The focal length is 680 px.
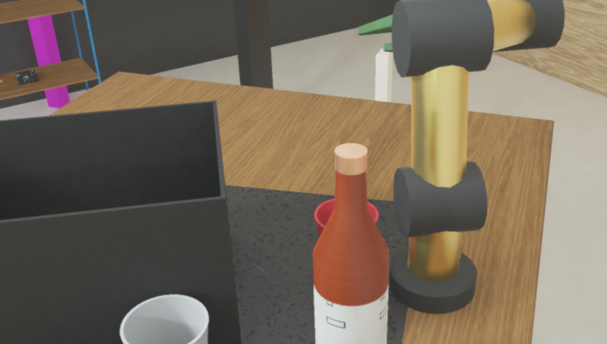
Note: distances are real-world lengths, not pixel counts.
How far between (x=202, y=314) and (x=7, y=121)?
1.293 feet

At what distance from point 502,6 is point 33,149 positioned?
647 mm

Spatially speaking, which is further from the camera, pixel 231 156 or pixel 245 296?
pixel 231 156

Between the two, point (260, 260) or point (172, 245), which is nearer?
point (172, 245)

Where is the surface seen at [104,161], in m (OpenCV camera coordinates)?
(-0.279, -0.015, 0.944)

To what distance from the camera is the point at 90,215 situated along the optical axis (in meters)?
0.692

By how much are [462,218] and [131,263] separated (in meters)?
0.385

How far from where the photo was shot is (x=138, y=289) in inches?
29.35

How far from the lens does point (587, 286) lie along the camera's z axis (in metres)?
2.318

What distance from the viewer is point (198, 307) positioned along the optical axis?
0.740m

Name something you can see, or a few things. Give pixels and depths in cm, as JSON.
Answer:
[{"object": "bottle", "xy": [351, 266], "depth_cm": 63.9}]

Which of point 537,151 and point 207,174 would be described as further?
point 537,151

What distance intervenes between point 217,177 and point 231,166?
0.787ft

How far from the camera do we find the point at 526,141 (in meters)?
1.266

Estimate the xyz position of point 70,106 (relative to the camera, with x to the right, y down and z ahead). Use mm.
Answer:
(-511, -143, 1482)

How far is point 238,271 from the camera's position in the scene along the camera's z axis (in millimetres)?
954

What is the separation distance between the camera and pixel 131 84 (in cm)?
158.0

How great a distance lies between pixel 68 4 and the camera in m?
2.565
